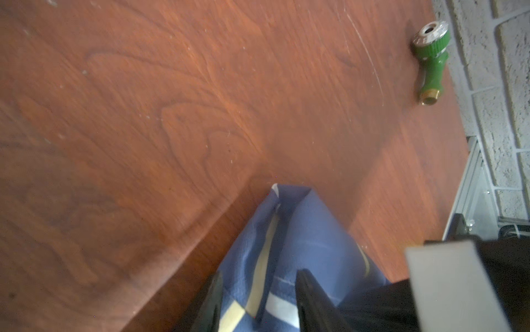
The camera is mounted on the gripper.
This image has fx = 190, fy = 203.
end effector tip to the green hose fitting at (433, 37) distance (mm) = 365
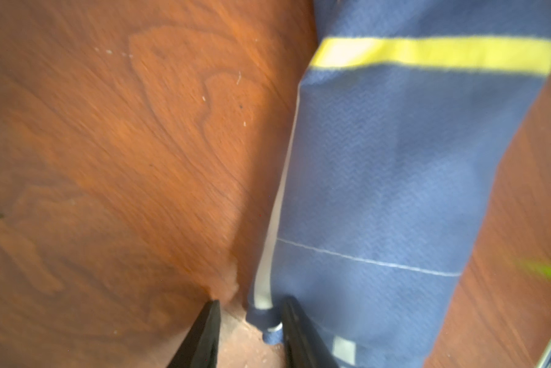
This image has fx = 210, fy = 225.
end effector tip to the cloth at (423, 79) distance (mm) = 109
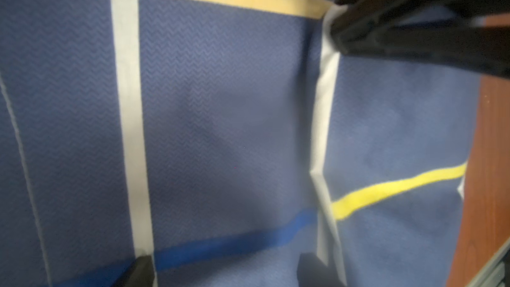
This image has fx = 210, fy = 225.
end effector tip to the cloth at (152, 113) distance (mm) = 68
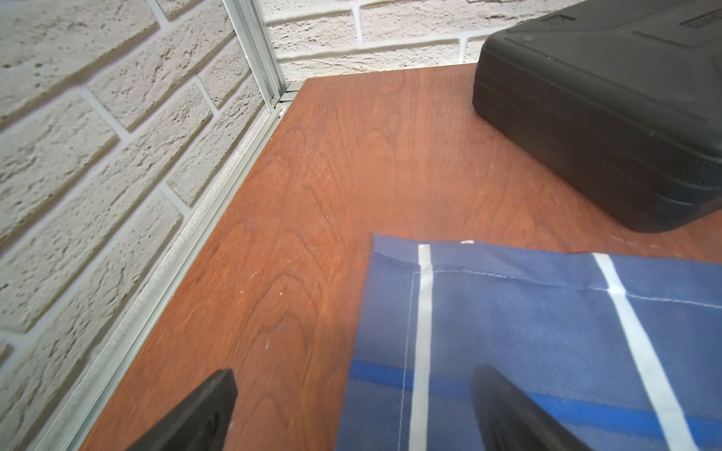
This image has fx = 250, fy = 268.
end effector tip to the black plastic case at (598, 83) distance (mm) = 212
